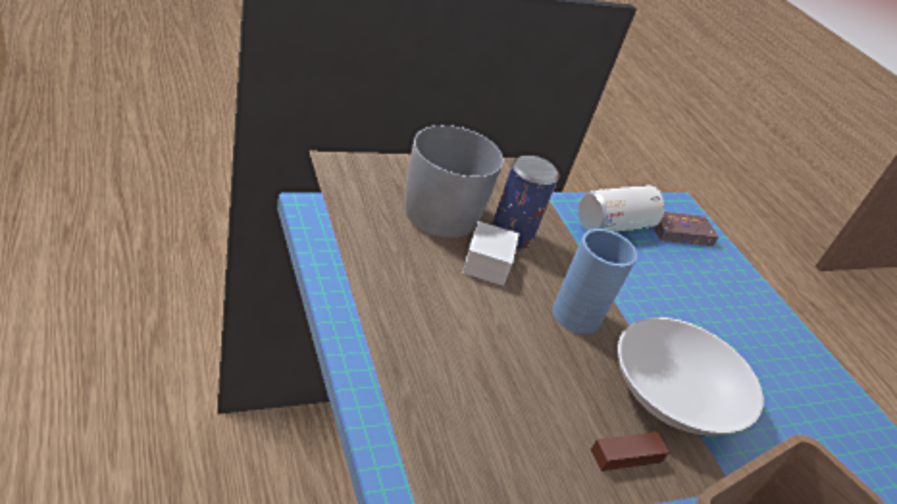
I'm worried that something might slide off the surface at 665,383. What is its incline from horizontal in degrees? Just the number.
0
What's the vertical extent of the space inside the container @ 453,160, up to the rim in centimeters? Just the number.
11
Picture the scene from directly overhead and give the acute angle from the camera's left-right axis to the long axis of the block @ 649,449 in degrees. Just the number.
18
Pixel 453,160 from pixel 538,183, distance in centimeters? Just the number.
16
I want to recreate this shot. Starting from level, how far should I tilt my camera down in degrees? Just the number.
37
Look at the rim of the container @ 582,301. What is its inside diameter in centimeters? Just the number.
6
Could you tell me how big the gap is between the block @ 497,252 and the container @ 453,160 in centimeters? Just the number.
1
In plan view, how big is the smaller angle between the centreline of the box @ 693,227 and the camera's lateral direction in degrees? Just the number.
8
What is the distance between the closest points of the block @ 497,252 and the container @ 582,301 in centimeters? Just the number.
7
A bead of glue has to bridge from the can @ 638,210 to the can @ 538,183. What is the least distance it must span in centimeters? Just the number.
10
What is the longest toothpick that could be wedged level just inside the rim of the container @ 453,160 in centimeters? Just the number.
12
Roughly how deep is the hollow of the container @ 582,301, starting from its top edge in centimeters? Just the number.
11
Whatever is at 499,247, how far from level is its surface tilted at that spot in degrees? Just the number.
1
